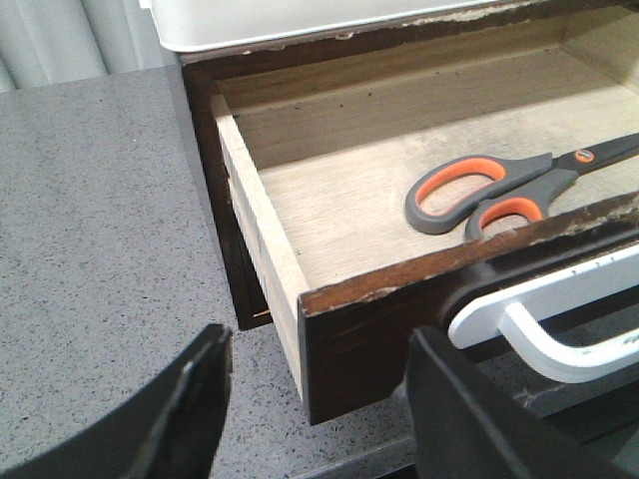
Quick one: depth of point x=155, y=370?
0.350 m
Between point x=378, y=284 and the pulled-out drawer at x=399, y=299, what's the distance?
0.010 m
